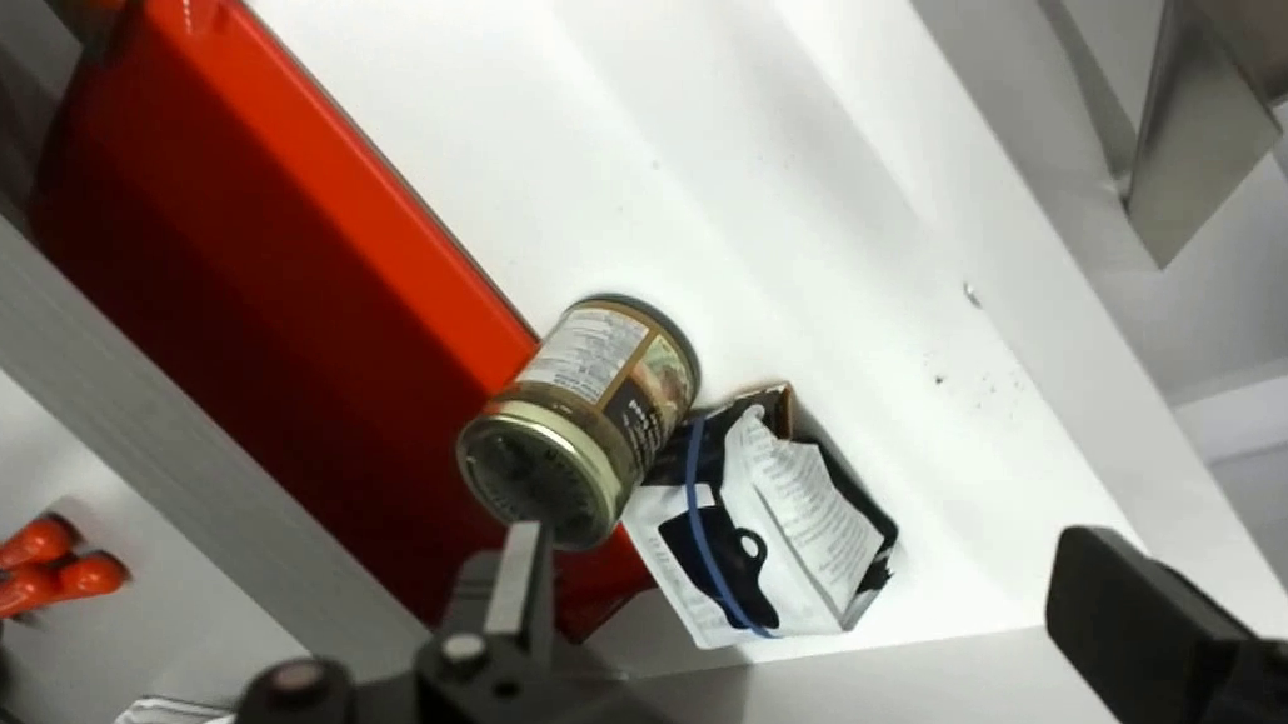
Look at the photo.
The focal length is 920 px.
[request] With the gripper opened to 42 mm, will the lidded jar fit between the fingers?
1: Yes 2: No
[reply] 2
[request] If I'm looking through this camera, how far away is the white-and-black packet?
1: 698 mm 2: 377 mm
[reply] 2
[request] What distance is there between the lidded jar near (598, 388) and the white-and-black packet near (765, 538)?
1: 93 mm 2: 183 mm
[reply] 1
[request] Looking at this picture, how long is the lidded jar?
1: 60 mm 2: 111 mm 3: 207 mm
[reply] 2
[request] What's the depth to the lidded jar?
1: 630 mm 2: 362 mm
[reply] 2
